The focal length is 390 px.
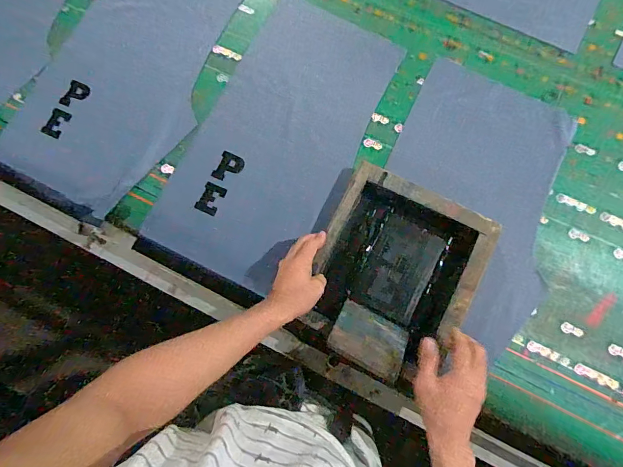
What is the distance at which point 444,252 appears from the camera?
2.082ft

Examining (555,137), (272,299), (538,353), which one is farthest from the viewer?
(555,137)

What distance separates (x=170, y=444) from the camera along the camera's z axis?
1.243 ft

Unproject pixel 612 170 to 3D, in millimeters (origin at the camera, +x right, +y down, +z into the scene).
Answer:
(522, -108, 672)

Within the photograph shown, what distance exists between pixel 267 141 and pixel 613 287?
0.621 metres

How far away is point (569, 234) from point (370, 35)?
1.668 ft

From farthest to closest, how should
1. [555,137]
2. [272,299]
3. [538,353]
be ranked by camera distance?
[555,137], [538,353], [272,299]

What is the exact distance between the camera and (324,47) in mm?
734

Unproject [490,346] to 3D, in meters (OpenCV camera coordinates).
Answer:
(0.291, 0.183, 0.629)

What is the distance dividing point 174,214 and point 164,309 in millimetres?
166

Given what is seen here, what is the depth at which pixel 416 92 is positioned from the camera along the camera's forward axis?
0.711m

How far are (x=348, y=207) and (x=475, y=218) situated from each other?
0.655 ft

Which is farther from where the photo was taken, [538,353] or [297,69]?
[297,69]

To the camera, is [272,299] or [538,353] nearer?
[272,299]

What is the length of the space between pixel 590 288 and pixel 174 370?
0.639 m

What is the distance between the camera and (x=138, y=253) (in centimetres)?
68.8

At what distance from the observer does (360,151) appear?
2.262 feet

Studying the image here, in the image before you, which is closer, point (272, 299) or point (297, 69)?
point (272, 299)

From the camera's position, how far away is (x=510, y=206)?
66.8cm

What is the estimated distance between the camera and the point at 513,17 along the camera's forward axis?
75.0cm

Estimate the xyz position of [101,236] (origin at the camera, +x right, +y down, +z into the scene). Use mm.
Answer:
(-366, 6, 675)

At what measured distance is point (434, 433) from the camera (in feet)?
1.528

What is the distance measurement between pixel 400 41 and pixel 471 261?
1.439 ft
